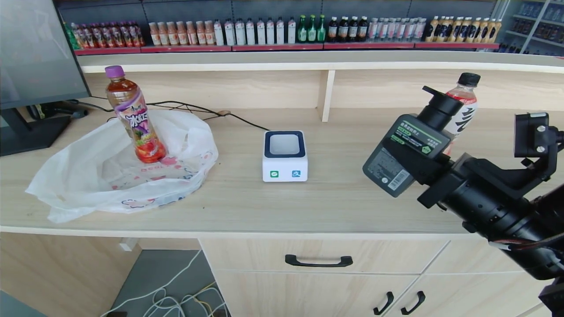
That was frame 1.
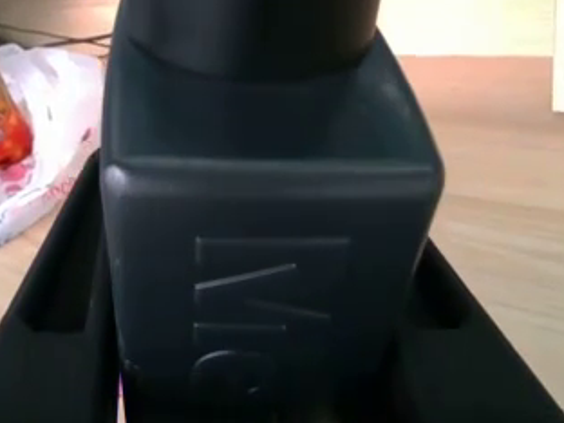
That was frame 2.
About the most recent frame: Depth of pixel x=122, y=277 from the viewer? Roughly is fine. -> 67 mm.
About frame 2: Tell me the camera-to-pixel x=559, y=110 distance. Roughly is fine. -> 448 mm.
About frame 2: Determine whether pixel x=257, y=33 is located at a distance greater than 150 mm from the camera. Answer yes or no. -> No.
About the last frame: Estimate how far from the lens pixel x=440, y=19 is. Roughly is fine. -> 567 mm.
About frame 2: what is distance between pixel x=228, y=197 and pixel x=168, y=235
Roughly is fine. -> 8 mm.
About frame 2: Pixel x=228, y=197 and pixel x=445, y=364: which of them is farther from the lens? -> Pixel x=445, y=364.
